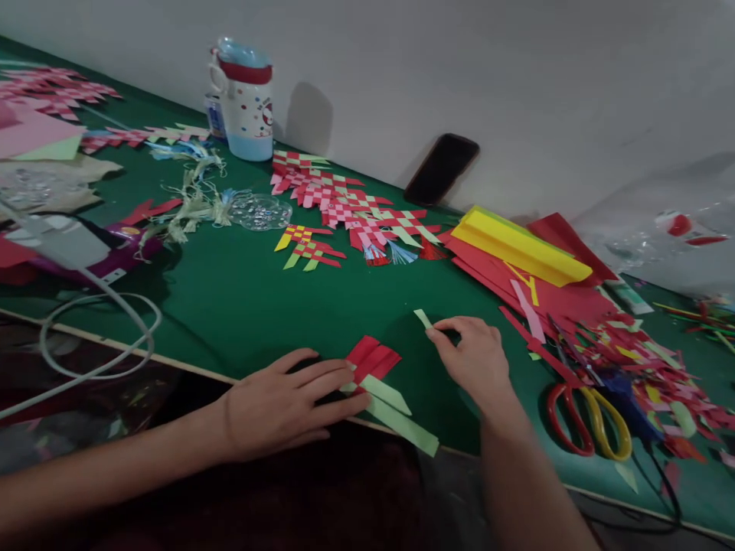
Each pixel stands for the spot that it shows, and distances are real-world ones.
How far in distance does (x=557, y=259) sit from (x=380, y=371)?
431 mm

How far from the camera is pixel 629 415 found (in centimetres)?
35.8

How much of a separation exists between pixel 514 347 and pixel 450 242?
0.864 ft

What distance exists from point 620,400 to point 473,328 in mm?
286

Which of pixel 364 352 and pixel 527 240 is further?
pixel 527 240

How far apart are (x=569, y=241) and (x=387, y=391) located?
523 mm

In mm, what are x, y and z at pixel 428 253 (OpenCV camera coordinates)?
(115, -54, 452)

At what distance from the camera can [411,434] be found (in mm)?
264

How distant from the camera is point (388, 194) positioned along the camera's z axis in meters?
0.533

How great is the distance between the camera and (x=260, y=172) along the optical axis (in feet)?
1.495

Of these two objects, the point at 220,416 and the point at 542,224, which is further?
the point at 542,224

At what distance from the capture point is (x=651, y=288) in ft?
2.134

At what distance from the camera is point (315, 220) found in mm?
422

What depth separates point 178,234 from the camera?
325 mm

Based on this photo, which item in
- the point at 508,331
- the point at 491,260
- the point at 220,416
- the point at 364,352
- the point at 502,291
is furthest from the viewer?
the point at 491,260

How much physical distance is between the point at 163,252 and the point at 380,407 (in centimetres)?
37.0

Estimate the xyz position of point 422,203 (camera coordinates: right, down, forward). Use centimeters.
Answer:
(12.1, -21.3, 53.5)

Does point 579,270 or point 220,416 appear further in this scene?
point 579,270

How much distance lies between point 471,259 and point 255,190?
0.437 metres

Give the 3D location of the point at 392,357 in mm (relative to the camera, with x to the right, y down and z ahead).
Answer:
(32, 135, 304)

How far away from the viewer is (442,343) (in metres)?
0.320

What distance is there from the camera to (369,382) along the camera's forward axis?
282 mm

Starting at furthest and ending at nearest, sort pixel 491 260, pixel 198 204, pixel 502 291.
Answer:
1. pixel 491 260
2. pixel 502 291
3. pixel 198 204
